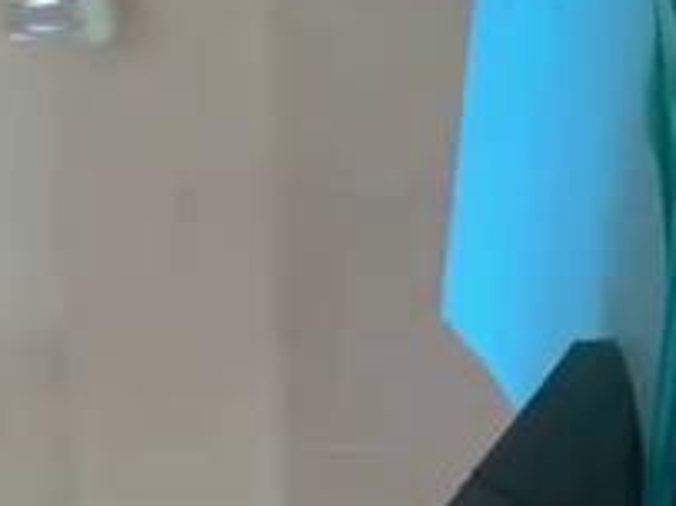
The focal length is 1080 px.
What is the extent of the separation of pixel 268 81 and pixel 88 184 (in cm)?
4.4

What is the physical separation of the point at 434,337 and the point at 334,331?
2.2 cm

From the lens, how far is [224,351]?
0.790ft

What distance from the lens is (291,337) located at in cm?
23.9

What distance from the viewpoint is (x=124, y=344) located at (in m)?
0.243

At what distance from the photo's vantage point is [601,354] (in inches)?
3.94

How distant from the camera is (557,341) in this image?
11.8 cm

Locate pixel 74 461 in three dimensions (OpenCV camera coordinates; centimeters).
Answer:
(-5.6, 4.5, 24.7)

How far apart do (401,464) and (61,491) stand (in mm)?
74

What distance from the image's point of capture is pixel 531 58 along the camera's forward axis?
0.123 m

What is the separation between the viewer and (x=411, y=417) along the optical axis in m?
0.238

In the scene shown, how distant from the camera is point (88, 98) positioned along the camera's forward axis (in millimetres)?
238

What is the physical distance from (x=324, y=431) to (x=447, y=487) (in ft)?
0.097

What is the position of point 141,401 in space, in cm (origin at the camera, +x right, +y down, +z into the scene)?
(-4.1, 3.2, 24.4)

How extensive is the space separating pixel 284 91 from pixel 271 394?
0.065 meters

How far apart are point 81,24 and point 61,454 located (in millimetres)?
92

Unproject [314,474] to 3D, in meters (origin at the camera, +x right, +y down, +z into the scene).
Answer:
(-0.004, 0.048, 0.241)

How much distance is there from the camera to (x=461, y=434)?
0.236m
